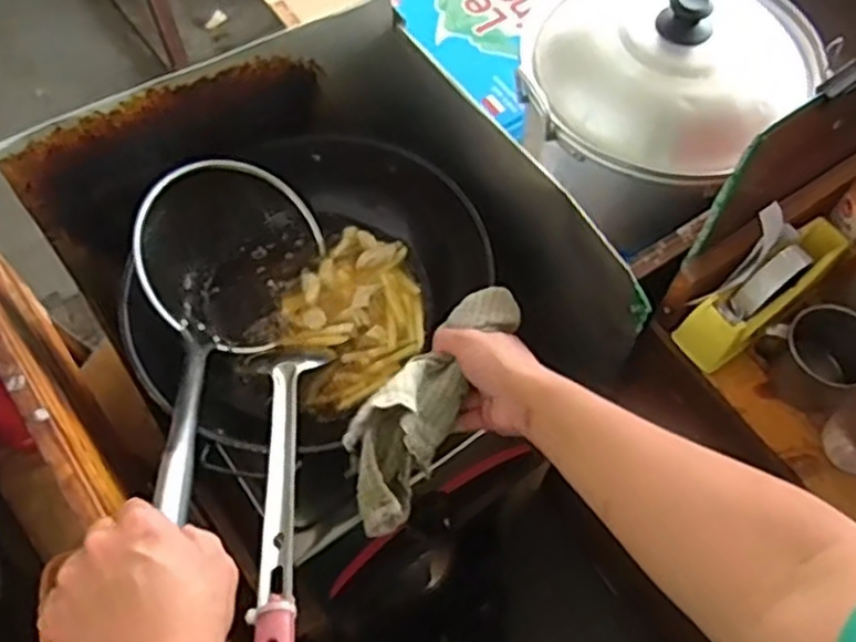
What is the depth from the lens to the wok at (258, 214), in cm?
75.0
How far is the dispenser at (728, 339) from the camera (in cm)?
76.3
